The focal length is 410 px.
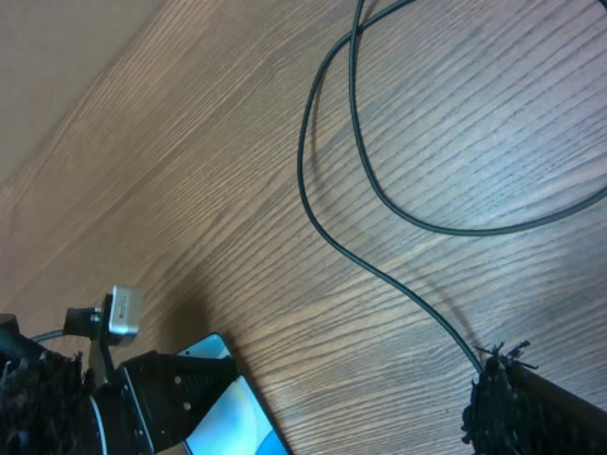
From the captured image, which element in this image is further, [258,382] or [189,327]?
[189,327]

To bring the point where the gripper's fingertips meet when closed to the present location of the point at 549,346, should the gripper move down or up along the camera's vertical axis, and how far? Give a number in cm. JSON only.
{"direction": "down", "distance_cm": 4.5}

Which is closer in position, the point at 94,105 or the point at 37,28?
the point at 37,28

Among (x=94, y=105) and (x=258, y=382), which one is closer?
(x=258, y=382)

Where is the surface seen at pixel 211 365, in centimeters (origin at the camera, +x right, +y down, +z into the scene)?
(-7.7, 11.5, 33.9)

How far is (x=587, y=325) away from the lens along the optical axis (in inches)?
10.63

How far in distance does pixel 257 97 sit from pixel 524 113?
227mm

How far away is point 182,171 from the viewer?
435mm

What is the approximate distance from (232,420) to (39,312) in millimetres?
378

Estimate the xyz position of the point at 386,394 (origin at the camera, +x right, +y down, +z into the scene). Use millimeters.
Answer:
(65, 132, 328)

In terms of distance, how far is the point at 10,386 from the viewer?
0.228 ft

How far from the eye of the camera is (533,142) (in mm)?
287

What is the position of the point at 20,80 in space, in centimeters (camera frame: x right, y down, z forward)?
(-33.7, -17.6, 46.8)

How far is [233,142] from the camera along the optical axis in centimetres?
40.5

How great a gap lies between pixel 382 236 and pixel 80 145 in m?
0.418

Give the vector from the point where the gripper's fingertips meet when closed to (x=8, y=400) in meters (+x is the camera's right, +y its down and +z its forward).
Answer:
(-0.045, -0.005, -0.028)

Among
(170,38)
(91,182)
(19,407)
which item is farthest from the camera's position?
(91,182)

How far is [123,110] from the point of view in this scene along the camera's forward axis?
0.483m

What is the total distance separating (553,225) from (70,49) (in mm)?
518

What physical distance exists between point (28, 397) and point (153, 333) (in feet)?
1.321

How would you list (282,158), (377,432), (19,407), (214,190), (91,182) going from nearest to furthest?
(19,407)
(377,432)
(282,158)
(214,190)
(91,182)

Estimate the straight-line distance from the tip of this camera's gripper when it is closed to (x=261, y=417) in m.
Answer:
0.296

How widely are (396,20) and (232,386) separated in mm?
333

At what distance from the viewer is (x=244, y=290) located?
393 mm

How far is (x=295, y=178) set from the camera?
1.217 ft

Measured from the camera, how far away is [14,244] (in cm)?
58.9

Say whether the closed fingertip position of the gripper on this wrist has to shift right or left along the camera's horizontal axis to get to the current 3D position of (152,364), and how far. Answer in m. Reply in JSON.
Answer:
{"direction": "left", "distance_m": 0.105}
